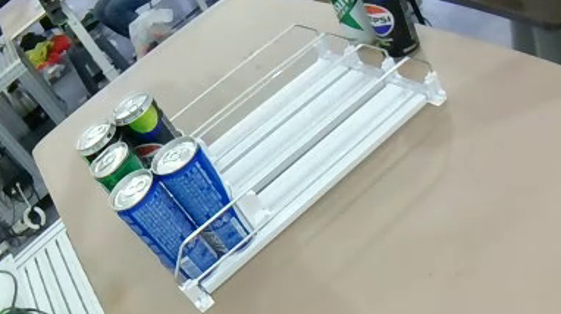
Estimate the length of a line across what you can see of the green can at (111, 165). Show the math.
Actual span ≈ 4.9 cm
Endpoints: (94, 178), (132, 152)
Apparent span = √((132 - 94)² + (178 - 152)²) = 46 px
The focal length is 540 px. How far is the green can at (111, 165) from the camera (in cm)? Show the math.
Distance = focal length × actual span / apparent span = 540 × 4.9 / 46 = 57.5 cm
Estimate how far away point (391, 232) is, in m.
0.51
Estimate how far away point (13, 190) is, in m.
2.83
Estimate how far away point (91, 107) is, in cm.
107.1
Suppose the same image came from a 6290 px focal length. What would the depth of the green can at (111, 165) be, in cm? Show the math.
Distance = focal length × actual span / apparent span = 6290 × 4.9 / 46 = 670.0 cm
